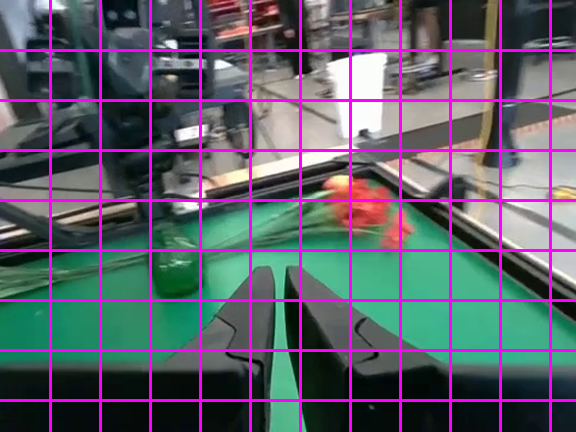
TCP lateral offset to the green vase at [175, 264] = Left: 9 cm.
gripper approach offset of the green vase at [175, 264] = 31 cm.
